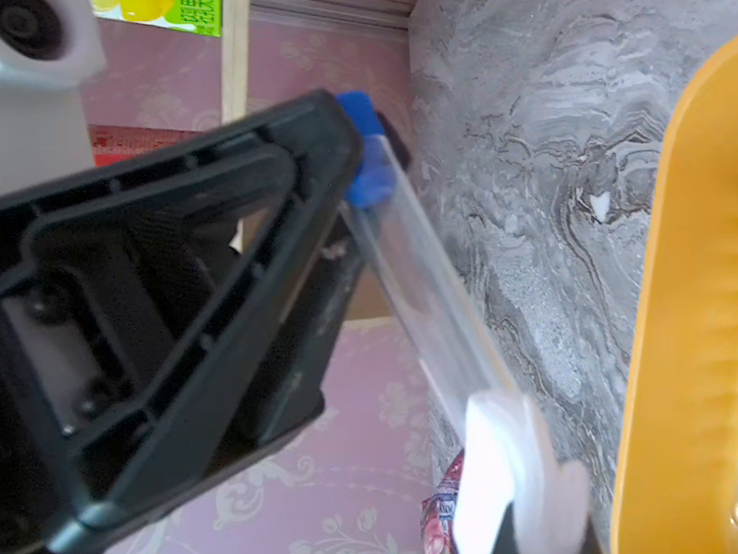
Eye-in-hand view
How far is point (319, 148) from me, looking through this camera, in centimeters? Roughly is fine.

12 cm

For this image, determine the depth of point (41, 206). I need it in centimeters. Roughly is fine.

14 cm

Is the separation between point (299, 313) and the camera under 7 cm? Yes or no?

No

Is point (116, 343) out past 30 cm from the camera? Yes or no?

No

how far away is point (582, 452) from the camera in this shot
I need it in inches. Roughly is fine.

15 in

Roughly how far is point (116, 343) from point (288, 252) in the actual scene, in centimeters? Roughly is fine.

4 cm

